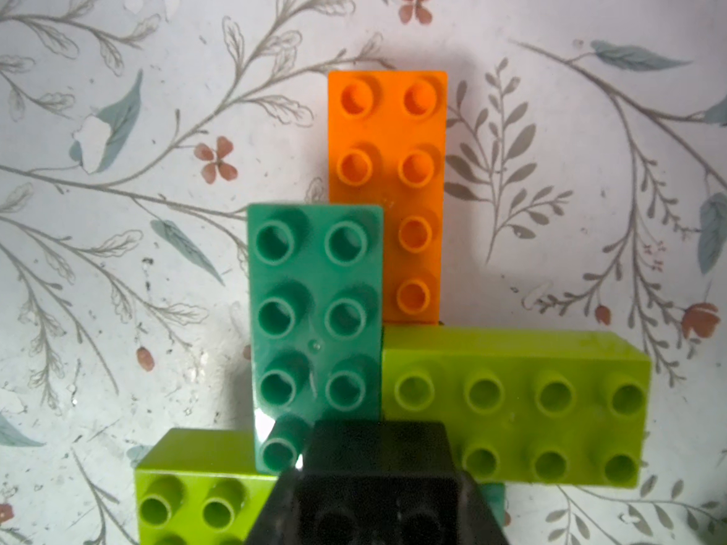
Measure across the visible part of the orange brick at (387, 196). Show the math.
Physical span ≈ 2.9 cm
Edge pixels: (330, 196), (443, 197)
Span in pixels = sqrt((443 - 330)^2 + (197 - 196)^2) = 113 px
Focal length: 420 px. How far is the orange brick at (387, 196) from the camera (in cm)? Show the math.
Depth = focal length * physical span / span in pixels = 420 * 2.9 / 113 = 10.8 cm
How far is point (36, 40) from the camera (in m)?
0.131
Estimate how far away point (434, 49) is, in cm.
12.6
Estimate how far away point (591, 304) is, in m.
0.135
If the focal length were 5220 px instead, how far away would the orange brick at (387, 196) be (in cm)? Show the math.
Depth = focal length * physical span / span in pixels = 5220 * 2.9 / 113 = 134.0 cm
